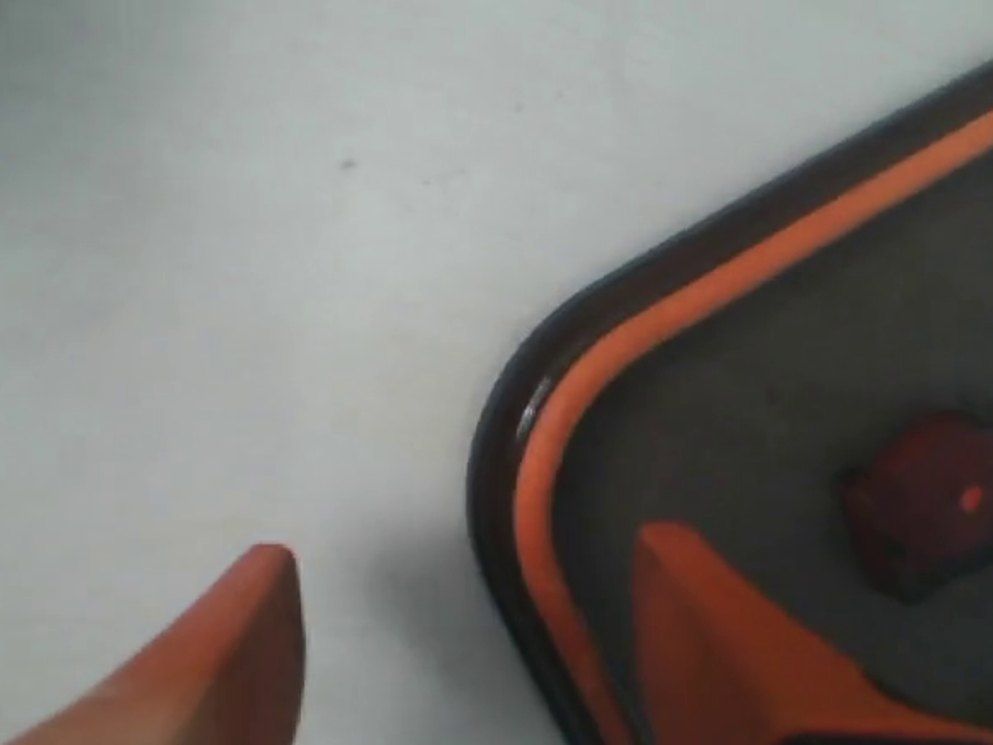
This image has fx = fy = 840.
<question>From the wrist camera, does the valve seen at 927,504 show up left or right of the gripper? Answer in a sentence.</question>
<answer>The lateral correction needed for the valve seen at 927,504 is to the right.</answer>
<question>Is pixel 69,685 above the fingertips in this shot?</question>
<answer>No.</answer>
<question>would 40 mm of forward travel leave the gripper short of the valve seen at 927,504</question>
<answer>yes</answer>
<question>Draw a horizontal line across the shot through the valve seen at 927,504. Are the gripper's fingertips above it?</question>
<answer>No.</answer>
